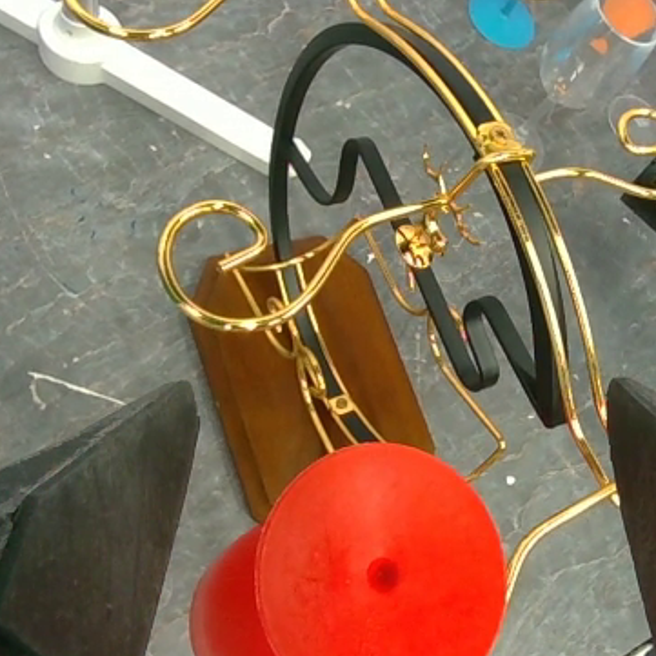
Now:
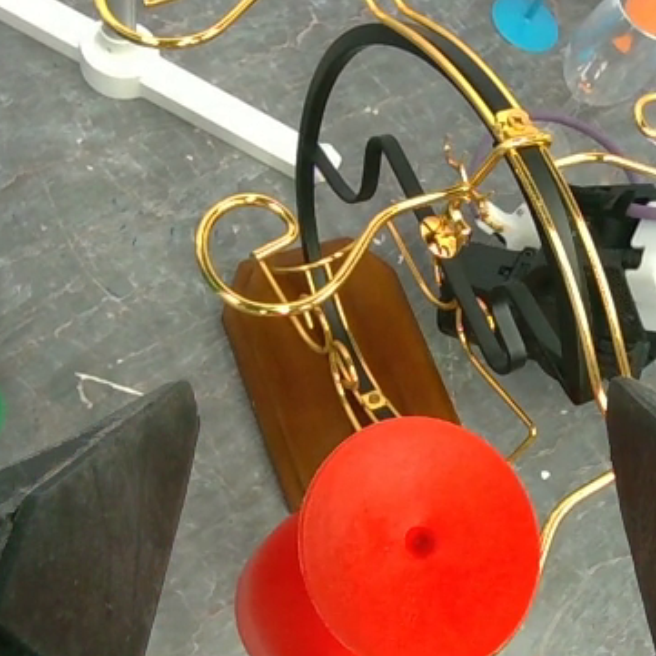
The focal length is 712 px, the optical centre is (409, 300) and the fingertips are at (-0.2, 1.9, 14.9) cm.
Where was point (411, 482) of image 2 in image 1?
[376, 512]
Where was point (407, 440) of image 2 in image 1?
[374, 468]
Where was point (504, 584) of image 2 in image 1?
[469, 621]
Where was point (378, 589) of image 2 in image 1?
[337, 625]
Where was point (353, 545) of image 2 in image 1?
[312, 577]
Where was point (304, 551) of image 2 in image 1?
[260, 584]
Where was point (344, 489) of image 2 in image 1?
[305, 518]
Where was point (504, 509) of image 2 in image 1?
[471, 542]
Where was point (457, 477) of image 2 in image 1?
[423, 507]
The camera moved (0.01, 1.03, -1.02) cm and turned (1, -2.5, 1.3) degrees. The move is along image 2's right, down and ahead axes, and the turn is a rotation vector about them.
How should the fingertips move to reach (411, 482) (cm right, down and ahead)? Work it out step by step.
In image 1: (376, 512)
Lens distortion: small
With the camera's turn undone = (376, 512) rotated by (-1, 2.5, -1.3) degrees = (412, 526)
Shift in y = 526 − 482 = 44 px
Pixels from centre = 526 − 300 = 226 px
Depth = (focal length × move down − pixels from centre × move ahead) / shift = (712 × 1.03 − 226 × (-1.02)) / 44 = (733.36 − (-230.52)) / 44 = 963.88 / 44 = 21.9 cm
Right of the camera = (x − centre x) × depth / focal length = (411 − 409) × 21.9 / 712 = 0.1 cm
Down from the camera = (y − centre y) × depth / focal length = (482 − 300) × 21.9 / 712 = 5.6 cm
Offset = (right, down, depth) − fingertips = (0.1, 5.6, 21.9) − (-0.2, 1.9, 14.9) = (0.3, 3.7, 7.0) cm
Between the fingers? no
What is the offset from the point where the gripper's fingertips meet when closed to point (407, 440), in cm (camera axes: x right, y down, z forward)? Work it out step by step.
In image 1: (374, 468)
Lens distortion: small
With the camera's turn undone = (374, 468) rotated by (-1, 2.5, -1.3) degrees = (409, 481)
Shift in y = 481 − 440 = 41 px
Pixels from centre = 481 − 300 = 181 px
Depth = (focal length × move down − pixels from centre × move ahead) / shift = (712 × 1.03 − 181 × (-1.02)) / 41 = (733.36 − (-184.62)) / 41 = 917.98 / 41 = 22.4 cm
Right of the camera = (x − centre x) × depth / focal length = (407 − 409) × 22.4 / 712 = -0.1 cm
Down from the camera = (y − centre y) × depth / focal length = (440 − 300) × 22.4 / 712 = 4.4 cm
Offset = (right, down, depth) − fingertips = (-0.1, 4.4, 22.4) − (-0.2, 1.9, 14.9) = (0.1, 2.5, 7.5) cm
Between the fingers? no
